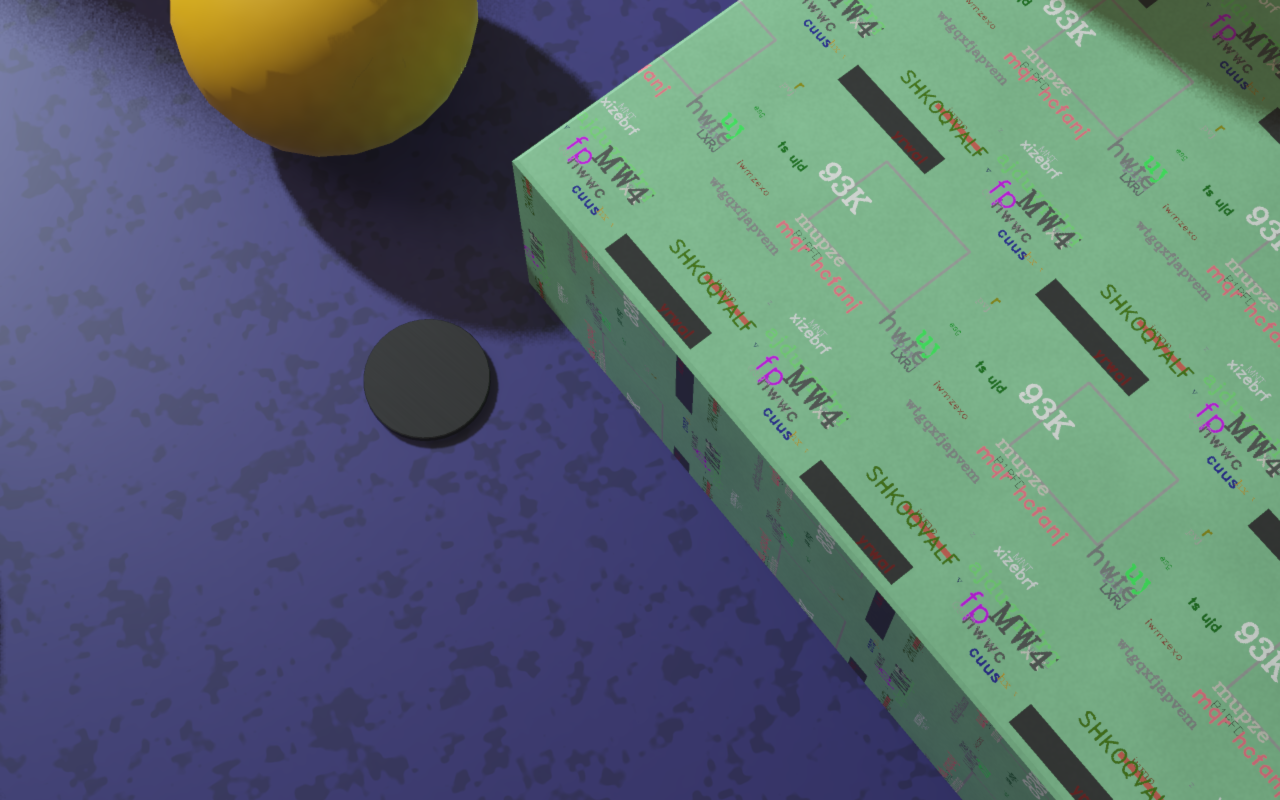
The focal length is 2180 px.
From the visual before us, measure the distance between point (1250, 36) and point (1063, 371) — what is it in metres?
0.07

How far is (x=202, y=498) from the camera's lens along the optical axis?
1.395 feet

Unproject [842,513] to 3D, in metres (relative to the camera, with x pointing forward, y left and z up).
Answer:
(0.363, -0.034, -0.019)

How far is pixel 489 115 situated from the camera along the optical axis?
452 mm

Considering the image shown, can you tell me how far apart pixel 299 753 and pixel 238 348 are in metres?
0.08

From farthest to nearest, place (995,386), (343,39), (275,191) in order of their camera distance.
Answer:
(275,191), (343,39), (995,386)

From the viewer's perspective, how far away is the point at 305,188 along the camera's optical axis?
1.467 ft

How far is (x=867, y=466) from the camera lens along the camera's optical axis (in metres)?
0.37

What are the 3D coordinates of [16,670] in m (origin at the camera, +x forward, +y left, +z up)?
(0.414, 0.119, -0.051)

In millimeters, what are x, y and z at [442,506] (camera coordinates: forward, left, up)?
(424, 38, -21)

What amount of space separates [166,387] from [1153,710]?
7.94 inches

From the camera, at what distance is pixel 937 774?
40.7cm

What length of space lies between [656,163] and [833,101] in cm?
3.4

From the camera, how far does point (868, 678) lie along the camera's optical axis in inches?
16.00

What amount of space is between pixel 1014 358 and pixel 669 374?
0.199ft

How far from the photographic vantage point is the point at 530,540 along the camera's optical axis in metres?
0.42

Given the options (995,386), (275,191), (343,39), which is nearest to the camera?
(995,386)

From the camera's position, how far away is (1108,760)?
1.146ft

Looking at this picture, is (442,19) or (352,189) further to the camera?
(352,189)

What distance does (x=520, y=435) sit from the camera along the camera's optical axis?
429 mm

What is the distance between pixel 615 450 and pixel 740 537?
0.03 m

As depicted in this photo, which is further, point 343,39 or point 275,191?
point 275,191
